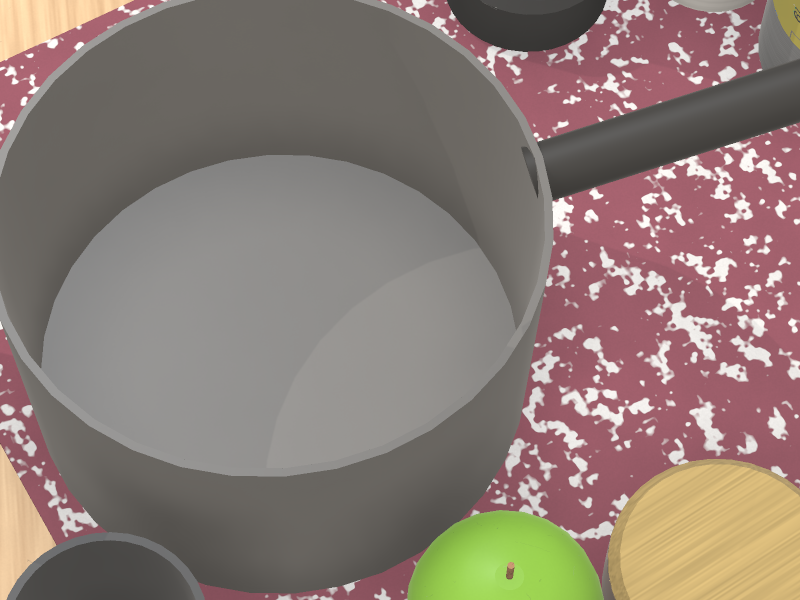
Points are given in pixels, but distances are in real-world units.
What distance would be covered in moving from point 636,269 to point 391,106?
12.1 centimetres

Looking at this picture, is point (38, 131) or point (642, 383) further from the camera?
point (642, 383)

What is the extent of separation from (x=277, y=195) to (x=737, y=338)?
7.66 inches

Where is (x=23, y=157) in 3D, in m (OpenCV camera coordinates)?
(-0.137, -0.052, 0.839)

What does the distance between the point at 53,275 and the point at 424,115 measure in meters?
0.159

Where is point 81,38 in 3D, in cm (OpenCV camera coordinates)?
(-13.6, -11.1, 98.5)

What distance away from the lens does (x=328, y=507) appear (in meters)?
0.796

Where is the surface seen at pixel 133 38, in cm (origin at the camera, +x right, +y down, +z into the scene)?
(-9.9, -9.7, 85.7)

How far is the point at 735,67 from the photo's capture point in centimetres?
98.1

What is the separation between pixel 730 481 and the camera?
0.852 metres

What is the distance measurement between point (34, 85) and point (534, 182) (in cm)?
25.6

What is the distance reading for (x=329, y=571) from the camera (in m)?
0.852

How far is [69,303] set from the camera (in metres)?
0.920

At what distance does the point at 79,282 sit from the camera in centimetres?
92.5

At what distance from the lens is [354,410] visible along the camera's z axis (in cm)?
89.9

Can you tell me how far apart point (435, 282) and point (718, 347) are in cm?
11.5

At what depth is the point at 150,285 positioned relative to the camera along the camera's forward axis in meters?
0.924

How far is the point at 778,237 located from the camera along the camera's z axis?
3.090 feet

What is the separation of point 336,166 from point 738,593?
0.816ft

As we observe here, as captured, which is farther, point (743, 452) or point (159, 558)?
point (743, 452)

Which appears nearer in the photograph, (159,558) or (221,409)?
(159,558)
